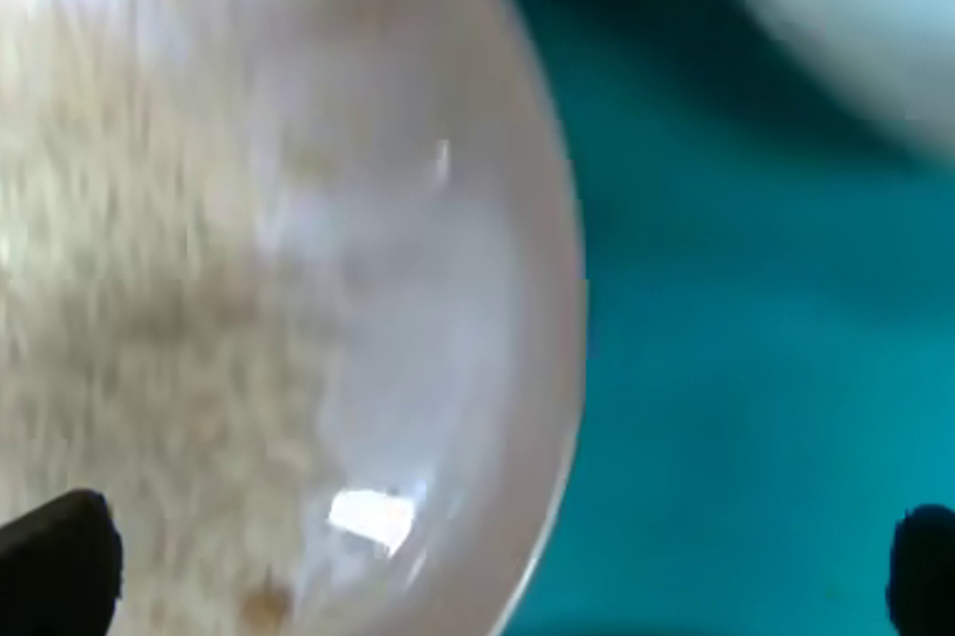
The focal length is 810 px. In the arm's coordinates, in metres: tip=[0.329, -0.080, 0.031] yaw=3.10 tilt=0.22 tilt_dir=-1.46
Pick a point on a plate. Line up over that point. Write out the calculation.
Plate: pixel (482, 300)
Going straight down, the gripper lands at: (509, 411)
Error right in the image ≈ -0.004 m
Error up in the image ≈ 0.019 m
Image right, in the arm's axes = (cos(yaw), sin(yaw)) = (cos(3.10), sin(3.10)) = (-0.999, 0.042)
Image up, in the arm's axes = (-sin(yaw), cos(yaw)) = (-0.042, -0.999)
Move = error right * image right + error up * image up = -0.004 * (-0.999, 0.042) + 0.019 * (-0.042, -0.999) = (0.003, -0.019) m
Target = tip + move = (0.329, -0.080) + (0.003, -0.019) = (0.332, -0.099) m
Length of the move = sqrt(0.003^2 + (-0.019)^2) = 0.019 m
Lined up already (within 0.02 m)? 0.019 < 0.02, so yes
